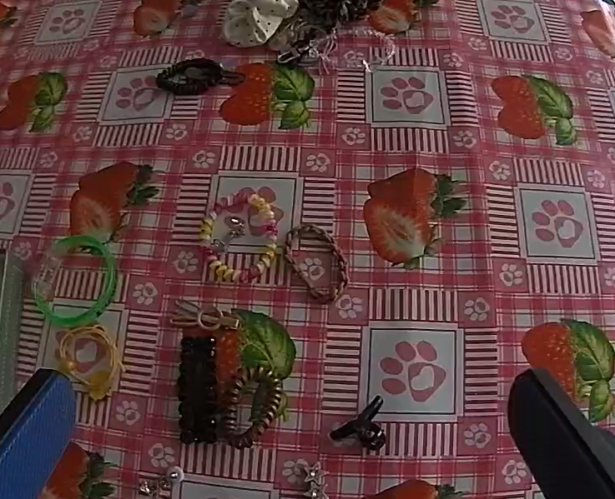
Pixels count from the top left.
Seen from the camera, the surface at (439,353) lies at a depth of 362 mm.
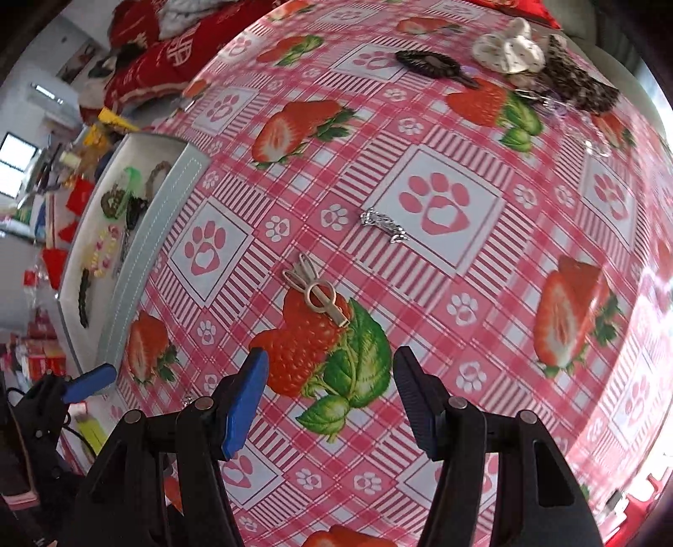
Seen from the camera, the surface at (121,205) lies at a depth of 223 mm.
